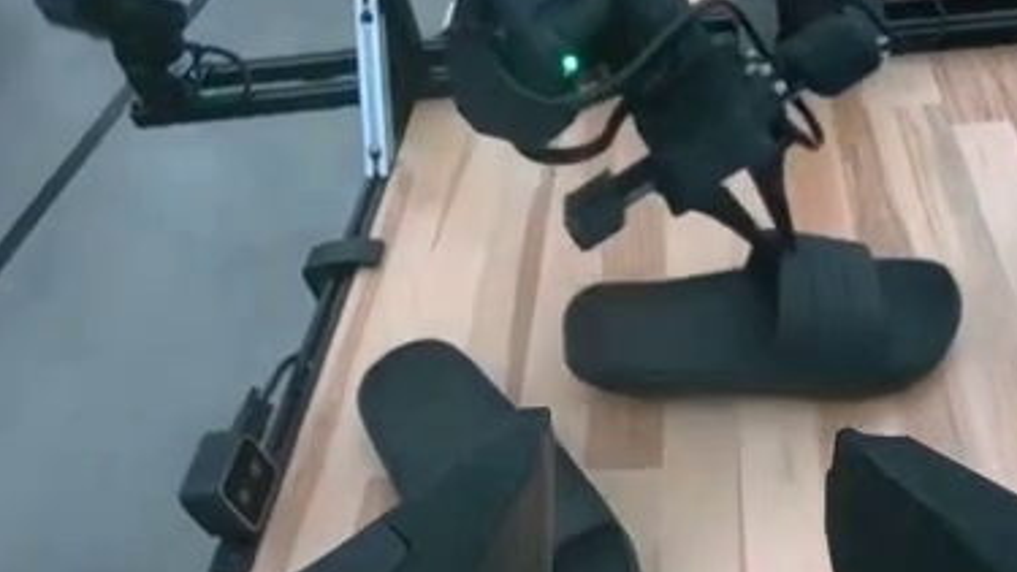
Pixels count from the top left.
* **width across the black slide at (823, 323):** 8 centimeters
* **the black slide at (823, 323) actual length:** 24 centimeters
